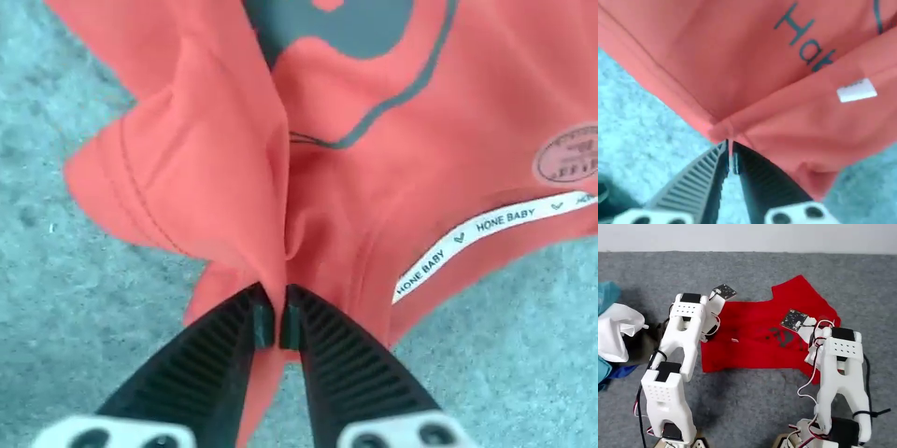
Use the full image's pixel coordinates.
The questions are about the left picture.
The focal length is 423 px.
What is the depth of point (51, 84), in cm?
14.5
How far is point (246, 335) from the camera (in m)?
0.110
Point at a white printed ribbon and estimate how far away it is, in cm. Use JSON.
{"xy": [467, 239], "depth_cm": 17.7}
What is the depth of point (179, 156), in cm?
13.0
